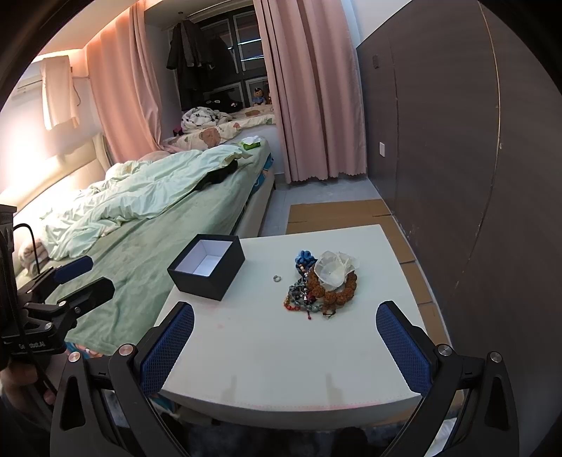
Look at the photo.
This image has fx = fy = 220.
Estimate the extra distance from the camera to pixel column 170, row 385 compared with pixel column 177, row 348. Round it. Say it as you would aloud.
Fifteen centimetres.
How far does pixel column 214, row 96 lie from the point of view of this shot? Round it. Say it as you would aloud.
Two hundred twenty-three centimetres.
How far does the camera sit from pixel column 343, row 151? Round it. Say it as you would aloud.
One hundred sixty-two centimetres.
What's the distance from my viewpoint to pixel column 327, row 75? Round it. Say it as you would aloud.
One hundred twenty-four centimetres.
Which is the more distant of pixel column 437, row 159 and pixel column 258, row 113?
Pixel column 258, row 113.
How far apart are pixel column 258, row 113 and pixel column 177, row 348 in real space, point to point? Round it. Say it as you would aloud.
Two hundred sixty centimetres.
